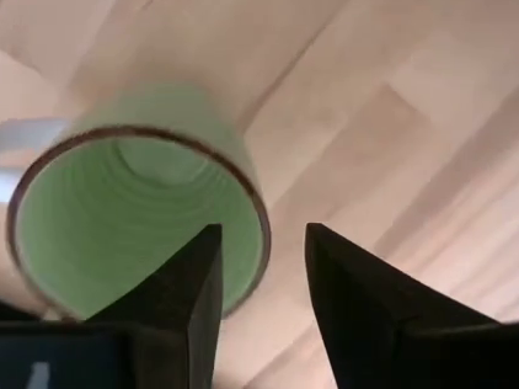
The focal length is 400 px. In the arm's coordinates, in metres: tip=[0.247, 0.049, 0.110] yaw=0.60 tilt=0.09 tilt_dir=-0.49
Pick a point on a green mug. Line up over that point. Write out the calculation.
Green mug: at (182, 179)
Spot straight below the gripper: (240, 109)
Gap right in the picture ≈ -0.033 m
Gap up in the picture ≈ -0.033 m
Picture right, in the arm's axes = (cos(yaw), sin(yaw)) = (cos(0.60), sin(0.60)) = (0.825, 0.565)
Picture up, in the arm's axes = (-sin(yaw), cos(yaw)) = (-0.565, 0.825)
Move = gap right × picture right + gap up × picture up = -0.033 × (0.825, 0.565) + (-0.033) × (-0.565, 0.825) = (-0.009, -0.046) m
New position = tip + move = (0.247, 0.049) + (-0.009, -0.046) = (0.238, 0.003) m
Length of the move = √((-0.009)² + (-0.046)²) = 0.047 m
Lined up before moving (within 0.02 m)? 0.047 ≥ 0.02, so no
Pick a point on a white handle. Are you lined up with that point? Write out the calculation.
White handle: at (41, 129)
Spot straight below the gripper: (240, 109)
Gap right in the picture ≈ -0.107 m
Gap up in the picture ≈ -0.006 m
Picture right, in the arm's axes = (cos(yaw), sin(yaw)) = (cos(0.60), sin(0.60)) = (0.825, 0.565)
Picture up, in the arm's axes = (-sin(yaw), cos(yaw)) = (-0.565, 0.825)
Move = gap right × picture right + gap up × picture up = -0.107 × (0.825, 0.565) + (-0.006) × (-0.565, 0.825) = (-0.085, -0.065) m
New position = tip + move = (0.247, 0.049) + (-0.085, -0.065) = (0.162, -0.016) m
Length of the move = √((-0.085)² + (-0.065)²) = 0.107 m
Lined up (within 0.02 m)? 0.107 ≥ 0.02, so no
